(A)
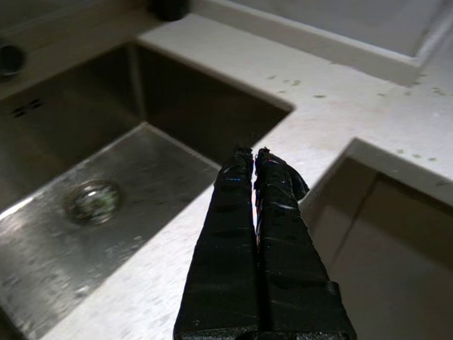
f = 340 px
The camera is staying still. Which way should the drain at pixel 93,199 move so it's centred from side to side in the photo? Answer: right
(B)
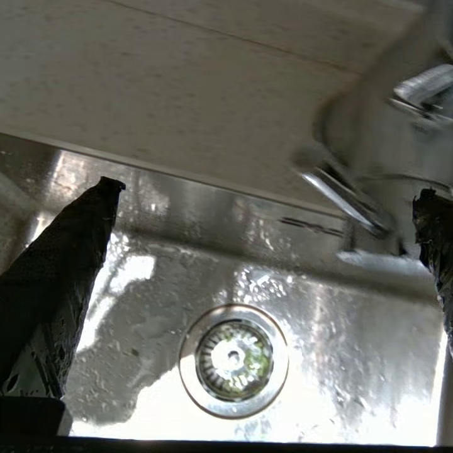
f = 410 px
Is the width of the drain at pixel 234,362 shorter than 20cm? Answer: yes
